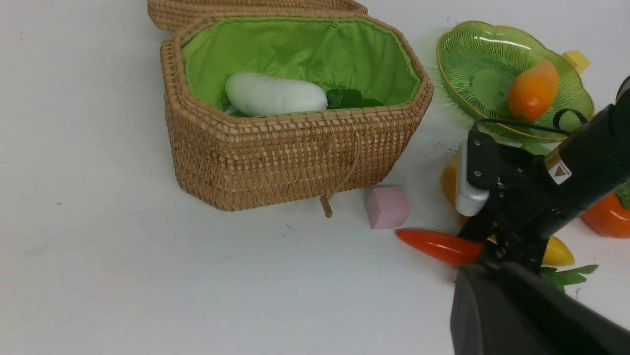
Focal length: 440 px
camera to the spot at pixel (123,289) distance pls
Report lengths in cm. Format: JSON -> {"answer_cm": 40.6}
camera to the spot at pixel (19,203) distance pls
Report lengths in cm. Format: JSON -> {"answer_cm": 43.2}
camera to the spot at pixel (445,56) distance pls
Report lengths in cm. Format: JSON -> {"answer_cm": 70.2}
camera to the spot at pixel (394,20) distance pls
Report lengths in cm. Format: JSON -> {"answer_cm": 78.1}
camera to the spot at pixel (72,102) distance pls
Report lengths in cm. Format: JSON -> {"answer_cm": 51.8}
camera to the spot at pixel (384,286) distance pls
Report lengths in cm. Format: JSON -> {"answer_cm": 46.7}
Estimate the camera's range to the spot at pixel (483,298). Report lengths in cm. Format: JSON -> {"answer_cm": 9.7}
